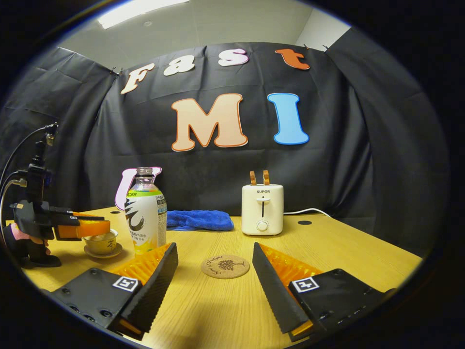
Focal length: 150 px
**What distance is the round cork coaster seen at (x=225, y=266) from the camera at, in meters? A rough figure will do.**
0.26 m

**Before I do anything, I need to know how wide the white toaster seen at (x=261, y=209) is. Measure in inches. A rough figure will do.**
5 in

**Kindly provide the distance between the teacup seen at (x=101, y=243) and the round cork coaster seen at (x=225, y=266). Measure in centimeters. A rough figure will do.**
25 cm

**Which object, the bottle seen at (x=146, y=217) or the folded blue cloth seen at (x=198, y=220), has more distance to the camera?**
The folded blue cloth

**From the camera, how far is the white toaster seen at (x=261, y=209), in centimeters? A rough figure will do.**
42 cm

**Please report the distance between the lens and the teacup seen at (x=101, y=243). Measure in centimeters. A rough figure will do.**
21 cm

